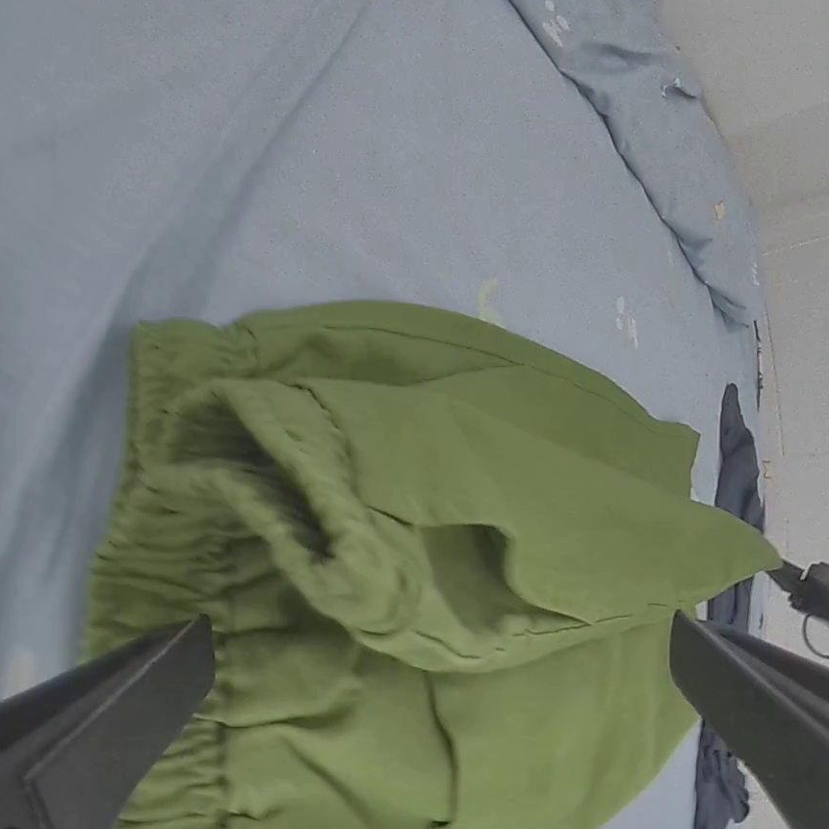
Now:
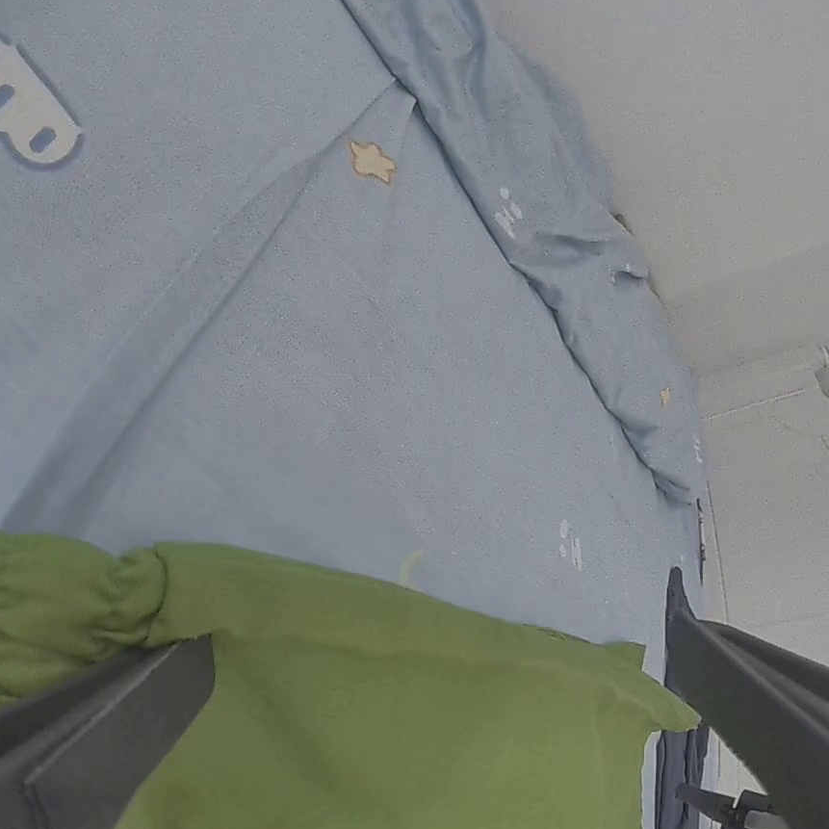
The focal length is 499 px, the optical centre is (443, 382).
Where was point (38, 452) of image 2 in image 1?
[208, 155]
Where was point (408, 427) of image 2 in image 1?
[478, 184]
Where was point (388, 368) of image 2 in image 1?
[457, 135]
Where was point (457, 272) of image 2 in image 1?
[510, 71]
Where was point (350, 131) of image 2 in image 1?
out of view
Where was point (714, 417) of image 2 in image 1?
[774, 251]
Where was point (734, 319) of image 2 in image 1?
[796, 155]
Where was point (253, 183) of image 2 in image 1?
out of view
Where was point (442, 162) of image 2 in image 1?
out of view
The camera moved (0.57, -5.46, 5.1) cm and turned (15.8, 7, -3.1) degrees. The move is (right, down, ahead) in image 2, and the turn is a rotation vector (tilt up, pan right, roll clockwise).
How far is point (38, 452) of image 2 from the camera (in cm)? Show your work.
Same point in image 1: (208, 155)
Lens distortion: too large to triangulate
Depth by eye ≈ 10.0 cm
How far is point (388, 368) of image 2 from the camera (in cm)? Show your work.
Same point in image 1: (457, 135)
Lens distortion: too large to triangulate
Depth by eye ≈ 23.5 cm
